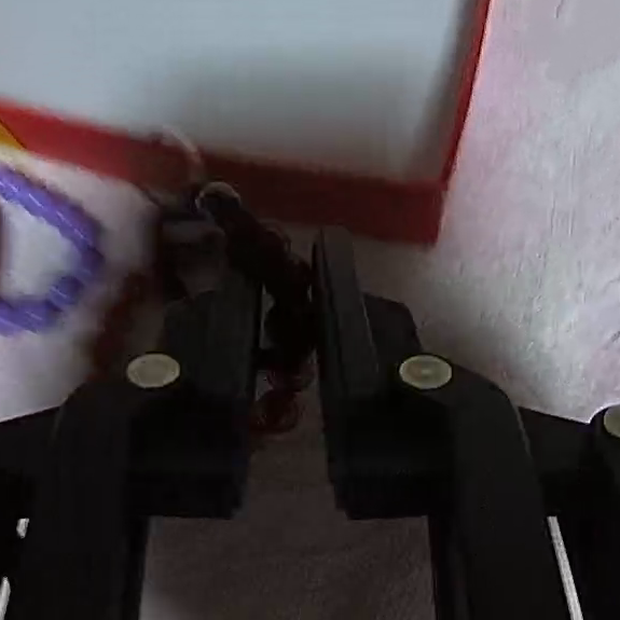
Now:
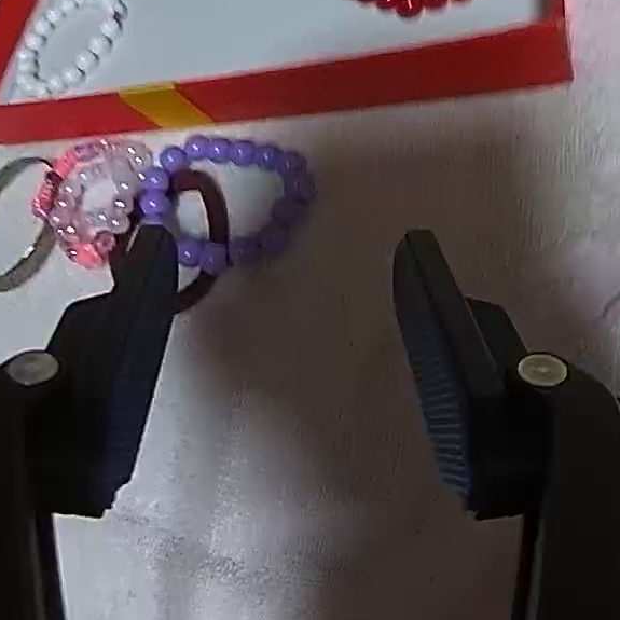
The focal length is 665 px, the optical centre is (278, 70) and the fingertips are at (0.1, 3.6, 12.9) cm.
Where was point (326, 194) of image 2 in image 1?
[112, 286]
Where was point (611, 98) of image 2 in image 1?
[471, 286]
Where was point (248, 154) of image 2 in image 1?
[44, 206]
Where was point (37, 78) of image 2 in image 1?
out of view
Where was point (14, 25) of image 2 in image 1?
out of view
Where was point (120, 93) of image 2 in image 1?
out of view
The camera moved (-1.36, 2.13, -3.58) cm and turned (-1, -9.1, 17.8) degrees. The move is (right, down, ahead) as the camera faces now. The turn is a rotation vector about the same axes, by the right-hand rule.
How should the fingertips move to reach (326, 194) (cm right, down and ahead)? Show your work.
Same point in image 1: (112, 286)
Lens distortion: too large to triangulate
Estimated depth: about 20.8 cm
Right of the camera = (x - centre x) * depth / focal length = (326 - 278) * 20.8 / 665 = 1.5 cm
Down from the camera = (y - centre y) * depth / focal length = (194 - 70) * 20.8 / 665 = 3.9 cm
Offset = (right, down, depth) - fingertips = (1.5, 3.9, 20.8) - (0.1, 3.6, 12.9) = (1.4, 0.3, 7.9) cm
Between the fingers? no
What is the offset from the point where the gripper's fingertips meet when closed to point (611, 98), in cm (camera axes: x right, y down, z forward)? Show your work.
Same point in image 1: (471, 286)
Lens distortion: large, but it has little effect on this depth
Corrected for the turn = (471, 286) rotated by (1, 9.1, -17.8) degrees = (650, 197)
Shift in y = 197 - 98 = 99 px
Pixels from centre = 197 - 70 = 127 px
Depth = (focal length * move down - pixels from centre * move ahead) / shift = (665 * 2.13 - 127 * (-3.58)) / 99 = (1416.45 - (-454.66)) / 99 = 1871.11 / 99 = 18.9 cm
Right of the camera: about 10.4 cm
Down from the camera: about 0.9 cm
Offset = (right, down, depth) - fingertips = (10.4, 0.9, 18.9) - (0.1, 3.6, 12.9) = (10.3, -2.7, 6.0) cm
Between the fingers? no
